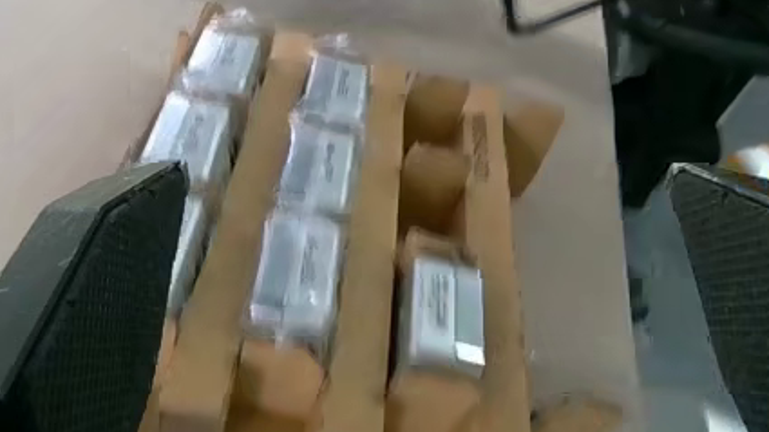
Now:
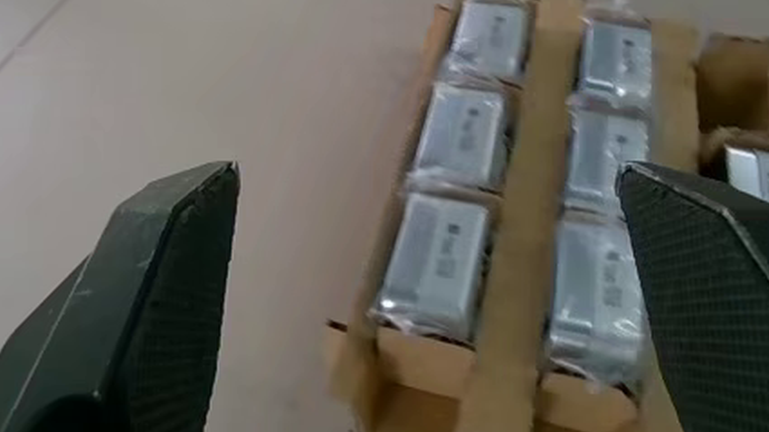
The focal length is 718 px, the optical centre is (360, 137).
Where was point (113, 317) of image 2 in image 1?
on the gripper
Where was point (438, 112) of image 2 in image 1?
[167, 117]
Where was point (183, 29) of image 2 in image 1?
out of view
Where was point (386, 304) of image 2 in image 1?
hidden
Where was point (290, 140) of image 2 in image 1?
[32, 139]
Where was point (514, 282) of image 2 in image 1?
[220, 275]
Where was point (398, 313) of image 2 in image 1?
hidden
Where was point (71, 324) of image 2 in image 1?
on the gripper
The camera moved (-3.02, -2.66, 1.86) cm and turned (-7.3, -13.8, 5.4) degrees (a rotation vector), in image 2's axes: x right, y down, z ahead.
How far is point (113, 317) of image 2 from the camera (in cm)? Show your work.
In image 1: it moves with the camera, so can't triangulate
Depth by eye: about 6.4 cm
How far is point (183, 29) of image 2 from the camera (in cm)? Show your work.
In image 1: out of view, so can't triangulate
Depth by eye: about 30.1 cm
